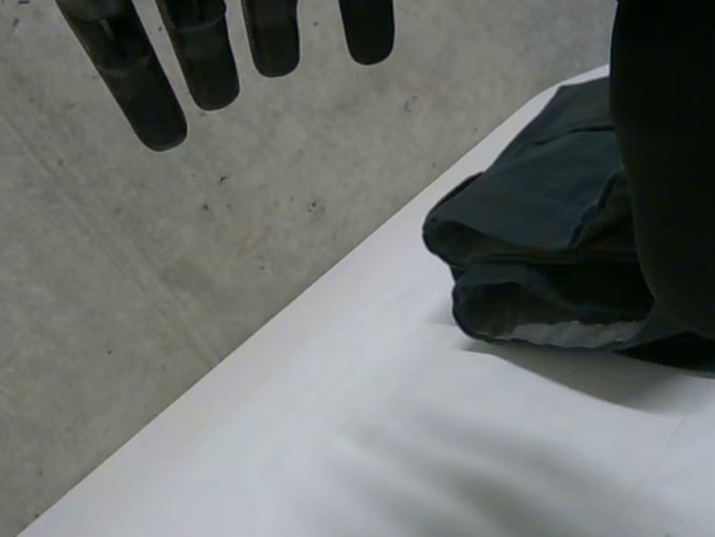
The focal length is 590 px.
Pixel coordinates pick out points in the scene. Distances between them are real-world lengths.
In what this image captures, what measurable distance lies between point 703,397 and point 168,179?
582 millimetres

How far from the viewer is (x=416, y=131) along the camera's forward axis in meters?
0.81

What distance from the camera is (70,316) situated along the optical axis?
2.019 ft

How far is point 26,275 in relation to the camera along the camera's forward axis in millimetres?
597

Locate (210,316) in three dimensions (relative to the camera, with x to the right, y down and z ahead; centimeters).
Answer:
(-16.9, 5.5, 68.0)

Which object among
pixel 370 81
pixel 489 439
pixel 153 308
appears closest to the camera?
pixel 489 439

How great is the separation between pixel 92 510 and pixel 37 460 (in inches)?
4.83

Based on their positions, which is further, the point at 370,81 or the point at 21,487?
the point at 370,81

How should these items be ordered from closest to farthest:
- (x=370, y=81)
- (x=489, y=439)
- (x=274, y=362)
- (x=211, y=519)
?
1. (x=489, y=439)
2. (x=211, y=519)
3. (x=274, y=362)
4. (x=370, y=81)

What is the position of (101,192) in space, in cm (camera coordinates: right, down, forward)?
(-27.3, -8.1, 63.0)

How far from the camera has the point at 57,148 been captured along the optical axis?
2.008ft

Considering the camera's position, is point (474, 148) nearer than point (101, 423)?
No

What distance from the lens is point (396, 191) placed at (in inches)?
31.33

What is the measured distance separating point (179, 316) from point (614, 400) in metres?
0.52

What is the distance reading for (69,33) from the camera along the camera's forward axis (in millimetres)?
618

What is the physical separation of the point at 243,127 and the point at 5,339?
34.0 centimetres

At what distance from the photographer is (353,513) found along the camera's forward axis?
0.29 m

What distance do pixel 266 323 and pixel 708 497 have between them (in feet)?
1.86

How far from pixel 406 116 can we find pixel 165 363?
17.67 inches

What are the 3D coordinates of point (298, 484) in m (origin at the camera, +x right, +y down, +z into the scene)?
(-0.034, 0.125, 0.343)

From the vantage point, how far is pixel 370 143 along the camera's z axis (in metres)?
0.78

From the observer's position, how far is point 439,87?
83.4 centimetres

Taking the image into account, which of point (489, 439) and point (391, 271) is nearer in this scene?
point (489, 439)
